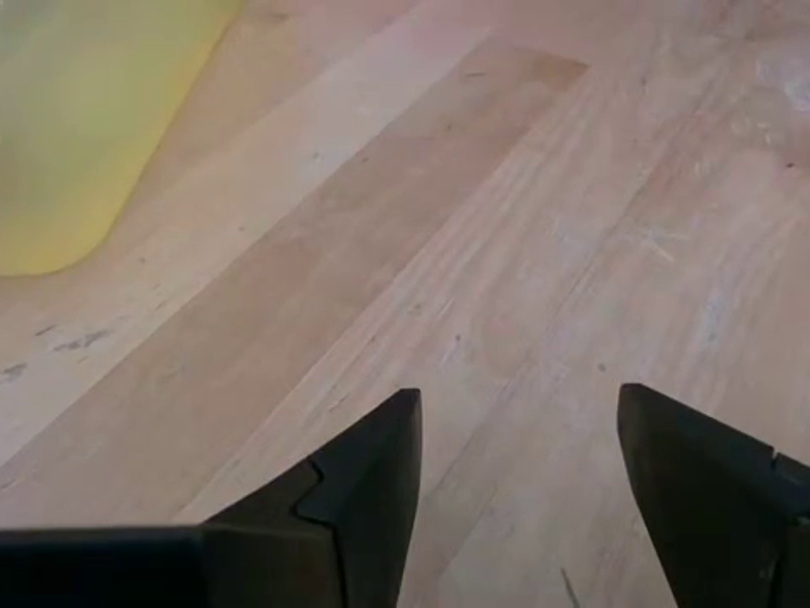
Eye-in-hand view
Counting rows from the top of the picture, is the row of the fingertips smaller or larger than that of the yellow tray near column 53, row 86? larger
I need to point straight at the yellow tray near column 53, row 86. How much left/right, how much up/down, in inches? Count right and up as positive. [-5, 2]
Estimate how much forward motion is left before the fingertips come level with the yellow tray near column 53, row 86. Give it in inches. 3
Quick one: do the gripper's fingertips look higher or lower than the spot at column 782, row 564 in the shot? higher
